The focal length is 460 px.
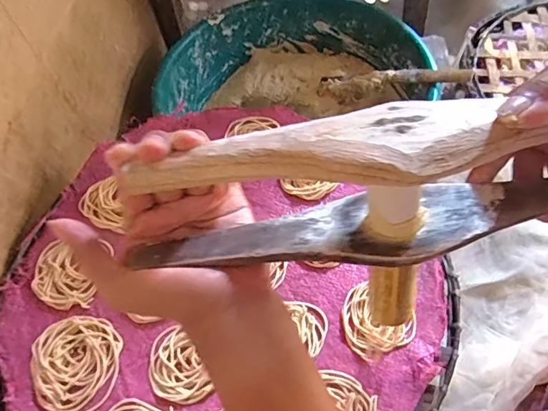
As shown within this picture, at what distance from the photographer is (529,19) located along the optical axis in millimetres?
873

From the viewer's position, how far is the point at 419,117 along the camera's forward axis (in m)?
0.238

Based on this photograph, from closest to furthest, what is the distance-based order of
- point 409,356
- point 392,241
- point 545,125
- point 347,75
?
point 545,125 → point 392,241 → point 409,356 → point 347,75

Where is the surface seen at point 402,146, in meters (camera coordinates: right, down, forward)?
(0.065, -0.030, 0.225)

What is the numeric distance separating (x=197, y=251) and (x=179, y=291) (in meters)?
0.026

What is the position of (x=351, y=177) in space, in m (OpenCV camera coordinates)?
(0.040, -0.014, 0.230)

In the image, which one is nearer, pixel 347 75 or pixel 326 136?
pixel 326 136

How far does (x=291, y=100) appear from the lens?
0.823 metres

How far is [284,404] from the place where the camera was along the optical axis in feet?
0.867

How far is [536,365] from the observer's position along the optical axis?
13.49 inches

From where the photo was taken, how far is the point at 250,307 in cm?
28.2

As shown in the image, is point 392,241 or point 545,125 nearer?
point 545,125

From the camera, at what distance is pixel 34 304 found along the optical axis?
17.65 inches

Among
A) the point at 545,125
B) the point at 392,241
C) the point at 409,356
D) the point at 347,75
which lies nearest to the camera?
the point at 545,125

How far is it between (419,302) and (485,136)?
0.731 feet

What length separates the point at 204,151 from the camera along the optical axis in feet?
0.812

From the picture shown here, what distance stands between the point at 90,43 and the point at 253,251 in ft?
1.669

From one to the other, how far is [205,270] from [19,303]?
0.839 feet

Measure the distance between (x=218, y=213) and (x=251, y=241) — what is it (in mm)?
36

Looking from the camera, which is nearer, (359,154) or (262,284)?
(359,154)

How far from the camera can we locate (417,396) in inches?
14.42

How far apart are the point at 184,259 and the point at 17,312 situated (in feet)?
0.805

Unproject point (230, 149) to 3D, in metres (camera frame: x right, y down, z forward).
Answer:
(-0.022, -0.029, 0.246)
